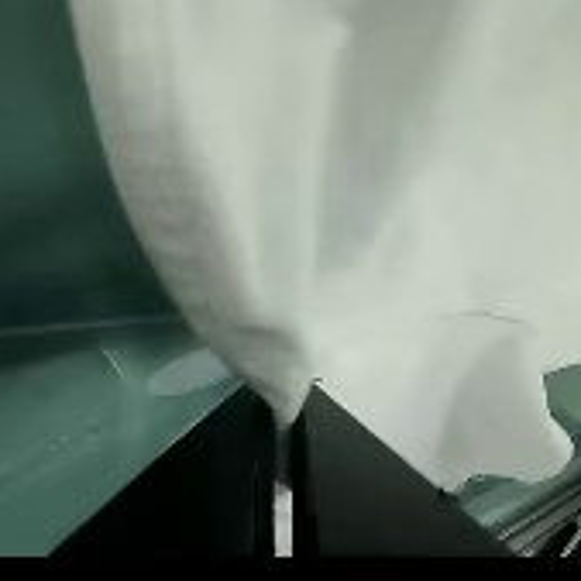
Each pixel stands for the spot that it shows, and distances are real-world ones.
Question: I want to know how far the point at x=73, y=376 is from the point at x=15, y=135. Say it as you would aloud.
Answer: five centimetres

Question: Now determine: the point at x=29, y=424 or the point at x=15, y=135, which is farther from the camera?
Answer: the point at x=29, y=424

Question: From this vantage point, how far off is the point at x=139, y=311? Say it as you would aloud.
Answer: sixteen centimetres

